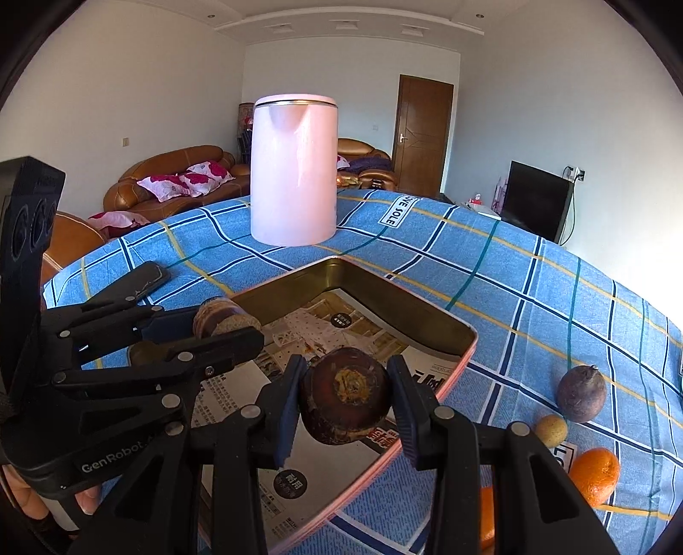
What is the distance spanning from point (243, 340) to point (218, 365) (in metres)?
0.022

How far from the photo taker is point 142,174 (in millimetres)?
1662

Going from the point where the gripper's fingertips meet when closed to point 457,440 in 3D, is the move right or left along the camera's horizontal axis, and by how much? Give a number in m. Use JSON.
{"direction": "right", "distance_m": 0.031}

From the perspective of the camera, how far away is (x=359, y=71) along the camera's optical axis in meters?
2.946

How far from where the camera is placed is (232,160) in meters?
2.990

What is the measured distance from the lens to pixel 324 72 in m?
2.980

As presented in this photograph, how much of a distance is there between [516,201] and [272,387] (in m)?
2.088

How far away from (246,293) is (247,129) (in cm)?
432.8

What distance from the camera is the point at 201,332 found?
124 millimetres

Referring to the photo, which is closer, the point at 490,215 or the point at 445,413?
the point at 445,413

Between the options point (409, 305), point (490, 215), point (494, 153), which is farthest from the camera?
point (494, 153)

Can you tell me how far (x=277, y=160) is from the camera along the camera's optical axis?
30.2 centimetres

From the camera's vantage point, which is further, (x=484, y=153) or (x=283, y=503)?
(x=484, y=153)

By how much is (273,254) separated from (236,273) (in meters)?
0.066

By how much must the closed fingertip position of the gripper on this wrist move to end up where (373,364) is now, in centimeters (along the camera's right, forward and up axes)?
(1.1, -2.3, 0.8)

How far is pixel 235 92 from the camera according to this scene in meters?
3.007

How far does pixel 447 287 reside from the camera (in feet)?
0.974

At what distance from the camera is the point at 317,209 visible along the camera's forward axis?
1.163 ft

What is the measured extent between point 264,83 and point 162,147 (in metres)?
2.104

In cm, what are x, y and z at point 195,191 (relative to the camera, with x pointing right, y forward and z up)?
(-133.6, 194.6, 91.8)

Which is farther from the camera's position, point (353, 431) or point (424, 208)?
point (424, 208)

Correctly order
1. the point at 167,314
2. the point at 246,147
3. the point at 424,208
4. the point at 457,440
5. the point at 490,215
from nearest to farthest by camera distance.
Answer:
the point at 457,440 < the point at 167,314 < the point at 424,208 < the point at 490,215 < the point at 246,147

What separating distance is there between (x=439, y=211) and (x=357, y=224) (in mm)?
136

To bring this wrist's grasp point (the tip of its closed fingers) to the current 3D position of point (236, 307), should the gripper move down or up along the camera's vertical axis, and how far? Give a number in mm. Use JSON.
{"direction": "up", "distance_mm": 29}

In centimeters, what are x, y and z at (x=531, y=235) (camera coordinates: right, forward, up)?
(29.2, 32.8, 9.3)

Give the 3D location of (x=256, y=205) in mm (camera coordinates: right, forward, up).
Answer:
(-130, 354, 129)

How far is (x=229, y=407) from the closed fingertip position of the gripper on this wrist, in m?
0.091
